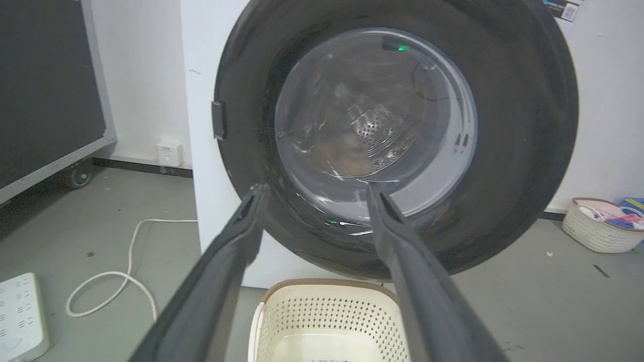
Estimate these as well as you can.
[request] what's the real distance the point at (63,17) to the point at (337,19)
[reply] Just about 95.1 cm.
[request] Let me check the distance from the point at (263,74) to the point at (285,133).
[reply] I get 11.4 cm.
[request] What is the distance between the camera and the point at (588,172)?
[reply] That's 103.2 cm.
[request] So how far is the point at (578,309) from the point at (588,172)?
[reply] ~65.7 cm
[request] What's the distance to the point at (355,261) from the camera position?
[reply] The depth is 48.3 cm.
[request] Which is nearer in depth, the point at (263,74) or the point at (578,309)?
[reply] The point at (263,74) is closer to the camera.
[request] In this picture, how far from the camera is the point at (285,133)?
[reply] Maybe 46.3 cm.
[request] depth of the point at (337,19)
[reply] Maybe 35.4 cm.
